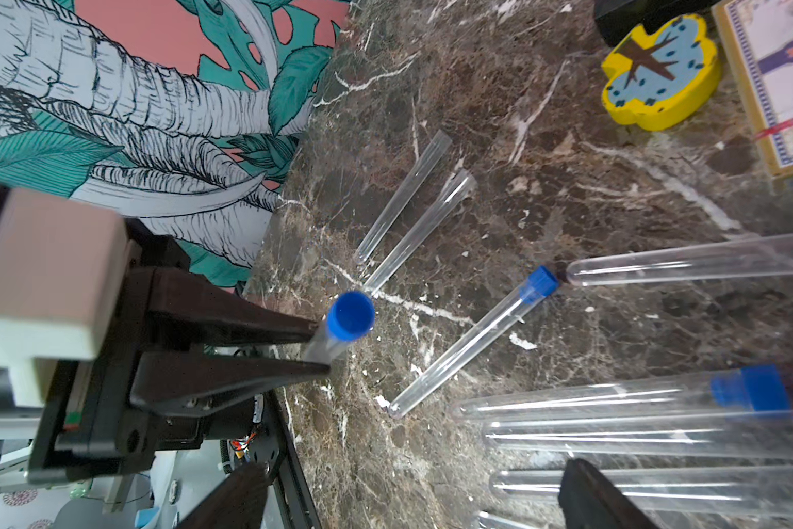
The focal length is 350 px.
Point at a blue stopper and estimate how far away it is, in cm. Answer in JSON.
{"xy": [351, 311], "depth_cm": 12.4}
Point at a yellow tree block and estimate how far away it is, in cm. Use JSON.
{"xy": [661, 68], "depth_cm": 17.6}
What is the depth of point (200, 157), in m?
0.592
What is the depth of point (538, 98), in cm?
24.8
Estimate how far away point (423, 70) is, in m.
0.369
